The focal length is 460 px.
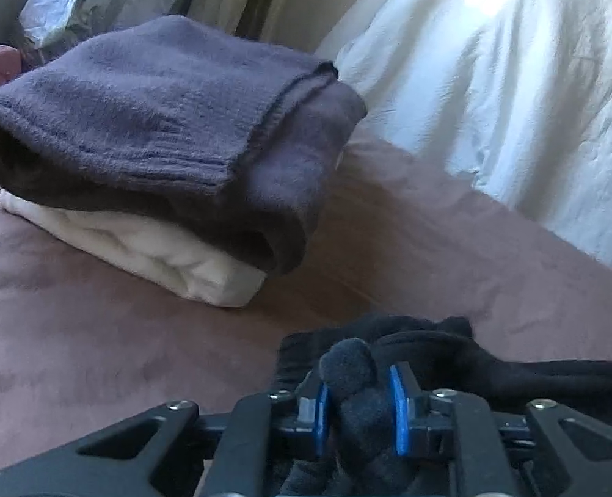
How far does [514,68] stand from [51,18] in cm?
86.5

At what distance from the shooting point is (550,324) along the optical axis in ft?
1.50

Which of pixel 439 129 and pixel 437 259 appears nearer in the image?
pixel 437 259

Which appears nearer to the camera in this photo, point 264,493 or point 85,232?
point 264,493

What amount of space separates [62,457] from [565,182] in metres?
1.03

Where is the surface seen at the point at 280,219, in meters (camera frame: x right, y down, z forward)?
(-0.014, -0.016, 0.248)

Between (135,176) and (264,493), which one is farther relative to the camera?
(135,176)

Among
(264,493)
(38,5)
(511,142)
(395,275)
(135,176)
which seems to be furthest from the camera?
(511,142)

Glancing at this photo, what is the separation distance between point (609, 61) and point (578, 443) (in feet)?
3.39

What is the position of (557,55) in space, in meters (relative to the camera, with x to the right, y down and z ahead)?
(0.501, -0.407, 0.777)

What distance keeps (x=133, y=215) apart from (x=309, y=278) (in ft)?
0.51

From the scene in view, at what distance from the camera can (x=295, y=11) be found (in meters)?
1.12

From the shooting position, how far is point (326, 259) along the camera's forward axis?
0.40m

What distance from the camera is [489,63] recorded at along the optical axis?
83.8 cm

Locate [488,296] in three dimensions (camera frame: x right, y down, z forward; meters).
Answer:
(0.192, 0.049, 0.454)

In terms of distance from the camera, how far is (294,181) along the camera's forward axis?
0.875ft

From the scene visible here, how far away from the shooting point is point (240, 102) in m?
0.30

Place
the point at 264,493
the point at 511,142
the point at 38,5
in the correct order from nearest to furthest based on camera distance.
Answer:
1. the point at 264,493
2. the point at 38,5
3. the point at 511,142

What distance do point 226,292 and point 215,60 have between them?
0.21 meters

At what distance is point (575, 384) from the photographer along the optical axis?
1.099 feet

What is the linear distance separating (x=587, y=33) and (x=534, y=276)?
25.06 inches

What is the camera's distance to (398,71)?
3.036ft

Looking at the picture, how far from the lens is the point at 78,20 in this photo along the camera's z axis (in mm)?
625
